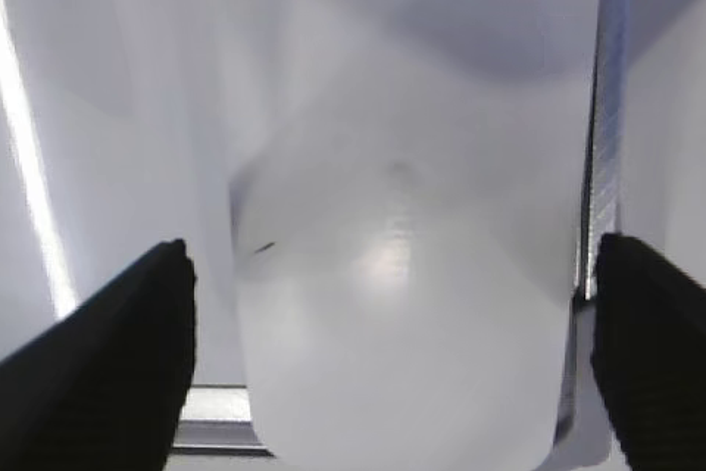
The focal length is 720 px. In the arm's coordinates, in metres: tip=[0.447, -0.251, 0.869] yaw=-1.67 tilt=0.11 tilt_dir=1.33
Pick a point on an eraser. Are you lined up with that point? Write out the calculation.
Eraser: at (409, 144)
Spot straight below the gripper: (394, 254)
Error right in the picture ≈ 0.003 m
Error up in the picture ≈ 0.021 m
Picture right, in the arm's axes = (cos(yaw), sin(yaw)) = (cos(-1.67), sin(-1.67)) = (-0.099, -0.995)
Picture up, in the arm's axes = (-sin(yaw), cos(yaw)) = (0.995, -0.099)
Move = error right × picture right + error up × picture up = 0.003 × (-0.099, -0.995) + 0.021 × (0.995, -0.099) = (0.021, -0.005) m
New position = tip + move = (0.447, -0.251) + (0.021, -0.005) = (0.468, -0.256) m
Length of the move = √(0.021² + (-0.005)²) = 0.022 m
Lined up (within 0.02 m)? 0.022 ≥ 0.02, so no
